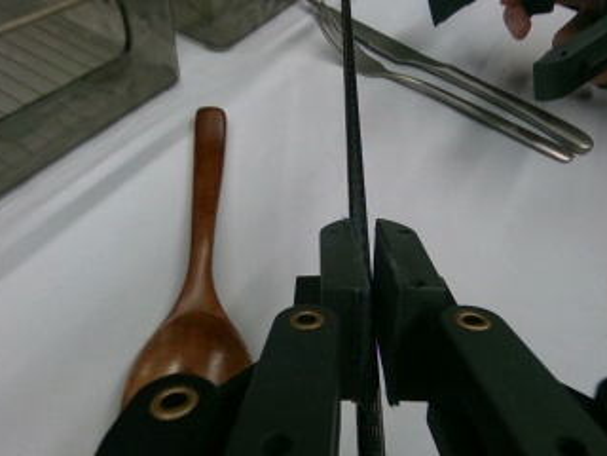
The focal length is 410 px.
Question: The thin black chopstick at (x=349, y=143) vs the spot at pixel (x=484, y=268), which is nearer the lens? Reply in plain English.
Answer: When the thin black chopstick at (x=349, y=143) and the spot at pixel (x=484, y=268) are compared by distance to the camera, the closer is the thin black chopstick at (x=349, y=143).

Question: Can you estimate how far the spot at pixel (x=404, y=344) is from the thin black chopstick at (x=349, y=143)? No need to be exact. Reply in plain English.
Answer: Straight-line distance, the thin black chopstick at (x=349, y=143) to the spot at pixel (x=404, y=344): 67 millimetres.

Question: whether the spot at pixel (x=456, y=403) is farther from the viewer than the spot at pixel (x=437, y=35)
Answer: no

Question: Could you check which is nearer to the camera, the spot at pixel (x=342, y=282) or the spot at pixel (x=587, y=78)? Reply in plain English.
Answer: In the depth comparison of the spot at pixel (x=342, y=282) and the spot at pixel (x=587, y=78), the closer one is the spot at pixel (x=342, y=282).

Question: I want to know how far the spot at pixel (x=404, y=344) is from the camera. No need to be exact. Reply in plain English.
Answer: Relative to the camera, the spot at pixel (x=404, y=344) sits at a depth of 77 millimetres.

